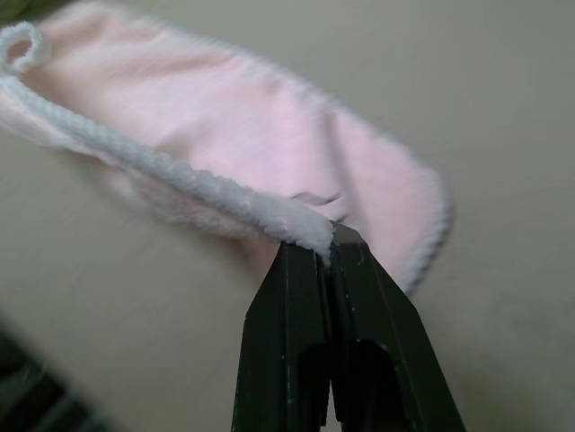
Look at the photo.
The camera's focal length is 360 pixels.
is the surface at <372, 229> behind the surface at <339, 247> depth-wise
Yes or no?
yes
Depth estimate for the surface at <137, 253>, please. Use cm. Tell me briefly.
It's about 21.1 centimeters away.
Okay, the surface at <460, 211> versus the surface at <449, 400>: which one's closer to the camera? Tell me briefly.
Closer: the surface at <449, 400>
